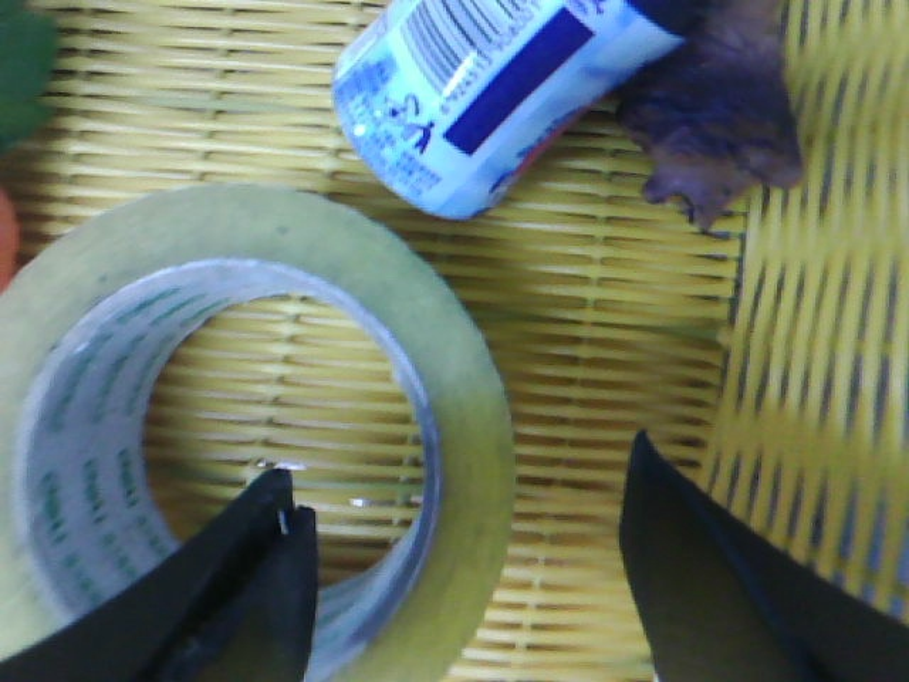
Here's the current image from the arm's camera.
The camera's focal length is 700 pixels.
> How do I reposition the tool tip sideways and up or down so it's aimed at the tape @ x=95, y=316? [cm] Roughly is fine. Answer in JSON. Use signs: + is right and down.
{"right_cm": -7, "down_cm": -2}
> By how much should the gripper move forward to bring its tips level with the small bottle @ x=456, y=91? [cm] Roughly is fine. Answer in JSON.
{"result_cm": 5}
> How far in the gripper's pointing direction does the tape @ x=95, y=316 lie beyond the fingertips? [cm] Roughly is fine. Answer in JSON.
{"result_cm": 3}
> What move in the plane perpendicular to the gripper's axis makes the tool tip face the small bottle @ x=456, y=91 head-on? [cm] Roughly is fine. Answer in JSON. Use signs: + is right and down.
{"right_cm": 0, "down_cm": -7}
